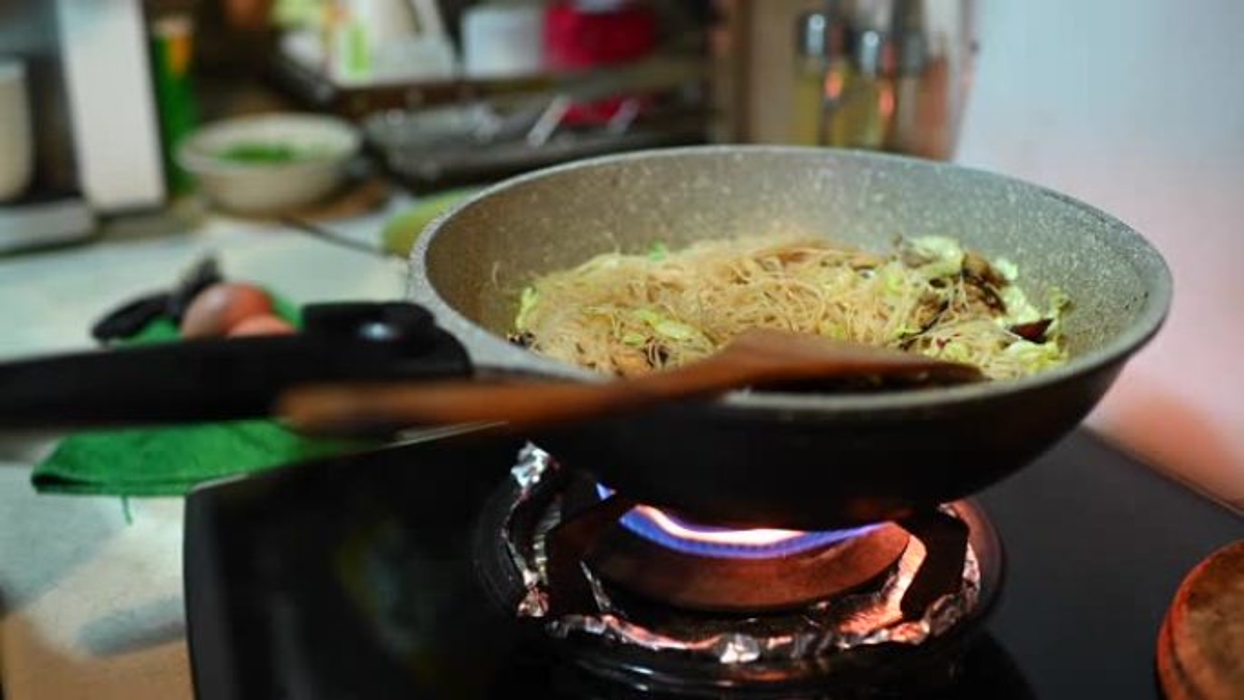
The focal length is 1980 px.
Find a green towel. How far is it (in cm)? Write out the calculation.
Pixel: (173, 448)
Endpoints: (31, 477), (370, 444)
Size in the image = √((370 − 31)² + (477 − 444)²) = 341 px
Physical size ≈ 17.9 cm
Distance from the camera = focal length × physical size / size in the image = 1980 × 17.9 / 341 = 103.9 cm
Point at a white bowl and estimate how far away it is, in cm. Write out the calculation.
Pixel: (273, 171)
Endpoints: (182, 166), (357, 151)
Size in the image = √((357 − 182)² + (166 − 151)²) = 176 px
Physical size ≈ 13.5 cm
Distance from the camera = focal length × physical size / size in the image = 1980 × 13.5 / 176 = 151.9 cm
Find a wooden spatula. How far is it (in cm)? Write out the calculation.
Pixel: (610, 395)
Endpoints: (282, 417), (975, 368)
Size in the image = √((975 − 282)² + (417 − 368)²) = 695 px
Physical size ≈ 24.7 cm
Distance from the camera = focal length × physical size / size in the image = 1980 × 24.7 / 695 = 70.4 cm
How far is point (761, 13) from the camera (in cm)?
153.8
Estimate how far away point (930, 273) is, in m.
0.95
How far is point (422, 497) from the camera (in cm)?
97.0
